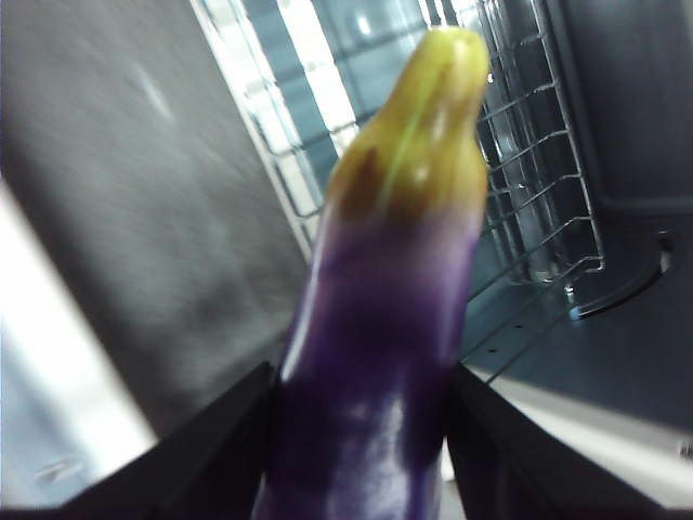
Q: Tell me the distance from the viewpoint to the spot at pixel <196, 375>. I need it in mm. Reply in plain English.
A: It's 233 millimetres away.
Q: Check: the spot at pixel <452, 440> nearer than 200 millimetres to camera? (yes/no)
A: yes
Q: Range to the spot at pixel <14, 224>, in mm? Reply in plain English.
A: It's 190 millimetres away.
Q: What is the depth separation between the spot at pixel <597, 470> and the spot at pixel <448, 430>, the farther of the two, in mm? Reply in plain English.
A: 34 millimetres, approximately.
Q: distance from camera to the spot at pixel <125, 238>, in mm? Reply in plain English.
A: Its depth is about 213 millimetres.
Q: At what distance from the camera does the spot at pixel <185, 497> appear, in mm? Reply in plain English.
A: Somewhere near 71 millimetres.
